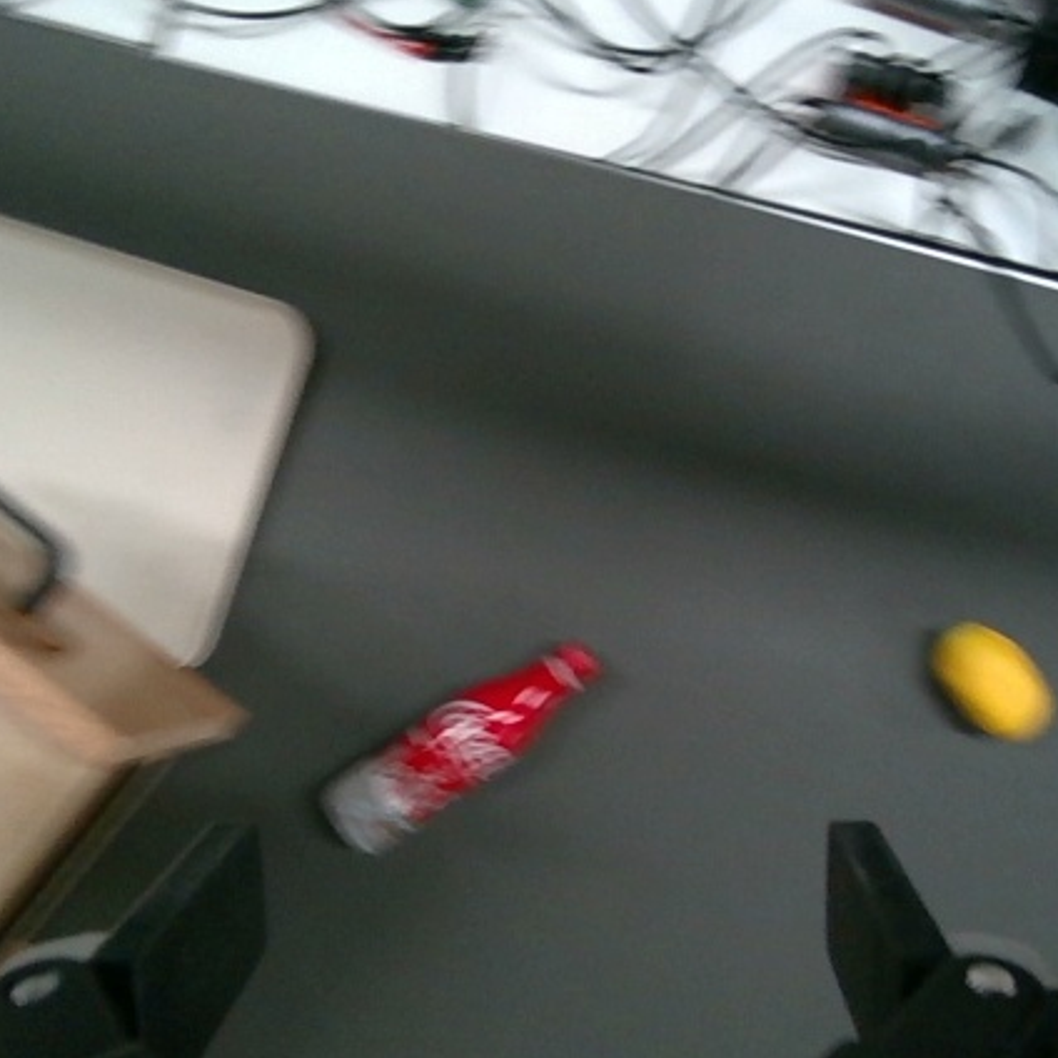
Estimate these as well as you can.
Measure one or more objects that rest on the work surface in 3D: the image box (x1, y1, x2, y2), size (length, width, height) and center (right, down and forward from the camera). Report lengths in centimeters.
red coca-cola bottle: [322, 644, 601, 853]; [19.8, 5.5, 4.9]; [-4.2, 13.9, 64.5] cm

